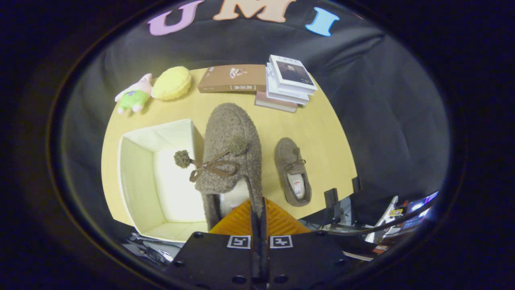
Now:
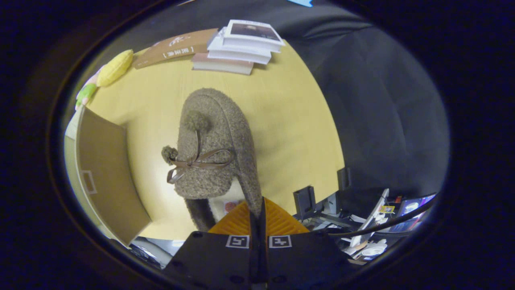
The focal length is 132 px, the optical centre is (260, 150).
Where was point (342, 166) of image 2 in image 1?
[356, 175]
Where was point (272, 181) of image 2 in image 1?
[312, 183]
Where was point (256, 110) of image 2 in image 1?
[301, 138]
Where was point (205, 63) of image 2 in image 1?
[265, 101]
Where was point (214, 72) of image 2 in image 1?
[271, 109]
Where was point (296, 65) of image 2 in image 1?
[321, 101]
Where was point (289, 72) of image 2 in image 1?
[318, 108]
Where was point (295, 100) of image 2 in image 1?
[323, 130]
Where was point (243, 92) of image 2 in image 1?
[292, 125]
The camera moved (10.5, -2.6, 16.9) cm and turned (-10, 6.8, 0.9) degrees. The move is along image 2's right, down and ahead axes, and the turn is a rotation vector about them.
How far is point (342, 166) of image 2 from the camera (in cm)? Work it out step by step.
In image 1: (356, 175)
Lens distortion: too large to triangulate
Depth by eye ≈ 38.4 cm
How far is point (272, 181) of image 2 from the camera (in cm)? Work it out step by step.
In image 1: (312, 183)
Lens distortion: too large to triangulate
Depth by eye ≈ 29.1 cm
